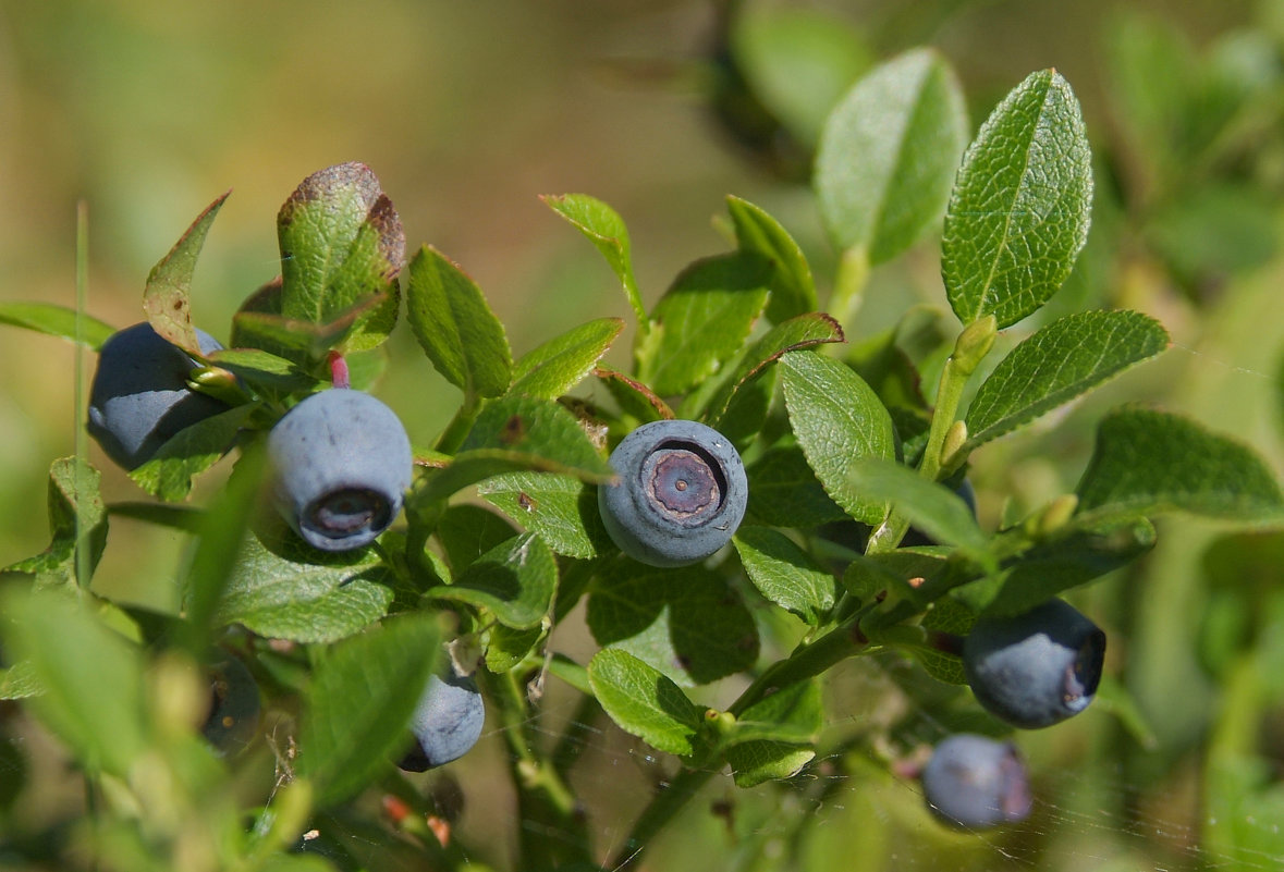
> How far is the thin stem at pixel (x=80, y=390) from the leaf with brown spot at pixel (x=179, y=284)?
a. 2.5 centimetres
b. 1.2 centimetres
b.
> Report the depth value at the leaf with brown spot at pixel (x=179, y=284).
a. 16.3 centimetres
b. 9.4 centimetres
b.
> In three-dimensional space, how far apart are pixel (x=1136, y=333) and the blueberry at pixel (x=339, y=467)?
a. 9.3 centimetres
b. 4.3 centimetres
b.
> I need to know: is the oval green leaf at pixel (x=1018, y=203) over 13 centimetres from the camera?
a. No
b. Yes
a.
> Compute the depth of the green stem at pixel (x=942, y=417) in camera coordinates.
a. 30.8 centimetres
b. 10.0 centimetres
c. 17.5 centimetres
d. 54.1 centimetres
b.
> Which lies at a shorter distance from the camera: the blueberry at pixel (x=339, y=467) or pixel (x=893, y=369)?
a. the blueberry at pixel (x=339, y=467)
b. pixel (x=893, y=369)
a.
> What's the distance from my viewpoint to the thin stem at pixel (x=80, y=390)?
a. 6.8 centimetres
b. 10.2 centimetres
b.
